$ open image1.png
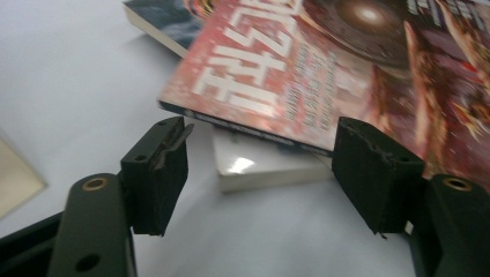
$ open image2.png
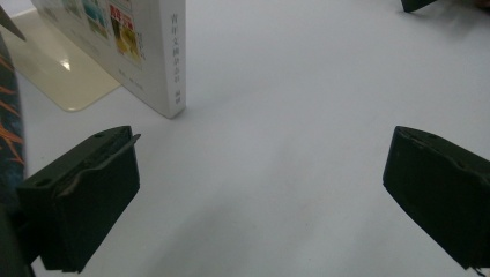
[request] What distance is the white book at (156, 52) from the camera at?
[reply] About 14.1 cm
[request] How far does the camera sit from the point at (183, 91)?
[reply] About 17.1 cm
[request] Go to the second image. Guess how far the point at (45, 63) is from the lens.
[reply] About 19.5 cm
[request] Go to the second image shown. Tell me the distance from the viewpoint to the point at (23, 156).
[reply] About 15.2 cm
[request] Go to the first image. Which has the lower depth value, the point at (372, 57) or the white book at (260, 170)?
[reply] The white book at (260, 170)
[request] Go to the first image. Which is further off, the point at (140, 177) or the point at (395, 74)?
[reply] The point at (395, 74)
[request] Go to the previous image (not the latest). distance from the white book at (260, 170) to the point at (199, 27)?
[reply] About 10.4 cm
